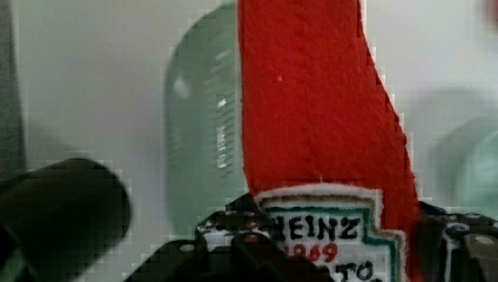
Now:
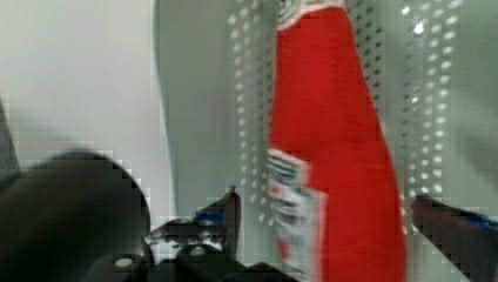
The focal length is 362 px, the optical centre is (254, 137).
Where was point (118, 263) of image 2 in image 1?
on the gripper
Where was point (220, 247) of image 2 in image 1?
on the gripper
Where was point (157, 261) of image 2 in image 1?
on the gripper
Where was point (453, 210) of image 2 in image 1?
on the gripper
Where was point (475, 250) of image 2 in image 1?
on the gripper
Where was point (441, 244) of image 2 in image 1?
on the gripper
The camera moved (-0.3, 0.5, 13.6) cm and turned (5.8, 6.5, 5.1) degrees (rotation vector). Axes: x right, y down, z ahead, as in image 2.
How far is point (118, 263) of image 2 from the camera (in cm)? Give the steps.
Same point in image 1: it moves with the camera, so can't triangulate
Depth by eye ~ 9.6 cm
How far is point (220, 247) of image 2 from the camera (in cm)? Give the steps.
Same point in image 1: it moves with the camera, so can't triangulate
Depth by eye ~ 11.2 cm
